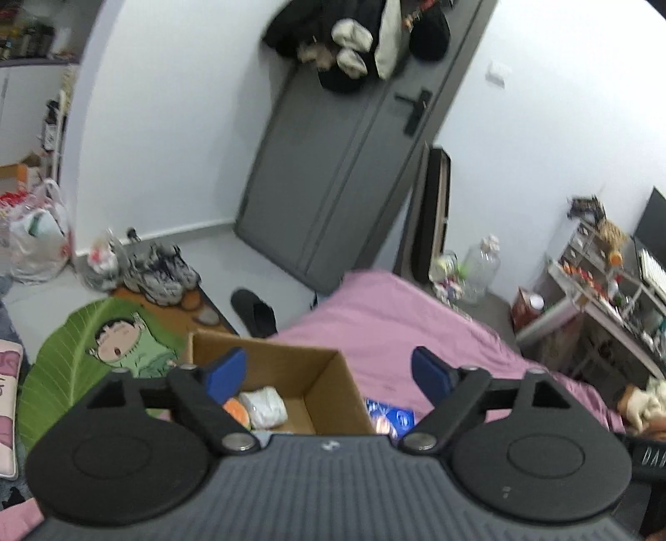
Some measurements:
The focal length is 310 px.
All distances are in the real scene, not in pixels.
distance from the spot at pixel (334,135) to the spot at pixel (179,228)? 831 millimeters
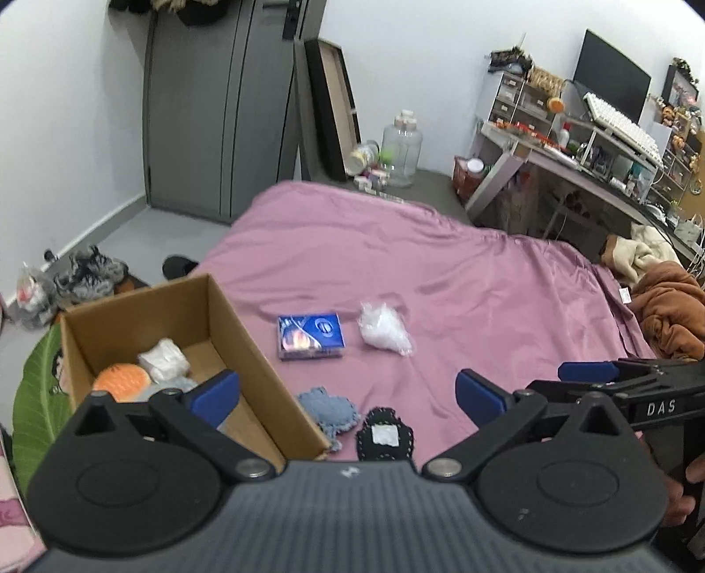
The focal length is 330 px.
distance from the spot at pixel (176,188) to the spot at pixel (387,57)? 1102 millimeters
